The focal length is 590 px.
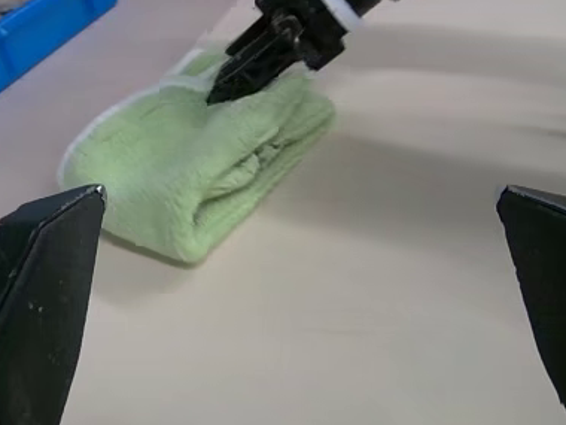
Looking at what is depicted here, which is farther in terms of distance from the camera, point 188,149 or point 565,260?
point 188,149

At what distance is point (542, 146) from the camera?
14.40 inches

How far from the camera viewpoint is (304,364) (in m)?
0.275

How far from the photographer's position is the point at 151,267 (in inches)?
13.26

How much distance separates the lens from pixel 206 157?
0.336 m

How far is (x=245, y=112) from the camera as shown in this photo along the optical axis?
14.33 inches

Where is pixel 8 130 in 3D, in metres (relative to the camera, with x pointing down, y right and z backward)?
(-0.067, -0.226, -0.472)

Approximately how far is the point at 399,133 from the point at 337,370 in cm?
18.2

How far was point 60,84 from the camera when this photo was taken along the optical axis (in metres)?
0.517

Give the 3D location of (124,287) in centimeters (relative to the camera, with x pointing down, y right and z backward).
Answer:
(4.2, -8.9, -32.9)

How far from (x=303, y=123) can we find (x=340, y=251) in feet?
0.351

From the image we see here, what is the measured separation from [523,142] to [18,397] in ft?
1.176

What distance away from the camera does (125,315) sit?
31.3 centimetres

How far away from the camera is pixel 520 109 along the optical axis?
39.4 cm

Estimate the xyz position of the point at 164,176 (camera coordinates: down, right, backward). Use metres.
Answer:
(-0.020, -0.067, -0.331)

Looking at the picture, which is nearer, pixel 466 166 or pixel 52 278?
pixel 52 278

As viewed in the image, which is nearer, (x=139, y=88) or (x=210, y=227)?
(x=210, y=227)

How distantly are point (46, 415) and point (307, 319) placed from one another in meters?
0.226

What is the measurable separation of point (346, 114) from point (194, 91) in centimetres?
10.8

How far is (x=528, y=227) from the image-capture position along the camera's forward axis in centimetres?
9.6

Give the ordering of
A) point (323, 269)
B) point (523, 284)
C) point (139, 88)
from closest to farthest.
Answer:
point (523, 284) → point (323, 269) → point (139, 88)

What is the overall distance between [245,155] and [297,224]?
0.053m

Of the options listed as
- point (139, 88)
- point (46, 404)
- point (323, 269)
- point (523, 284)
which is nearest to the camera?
point (46, 404)
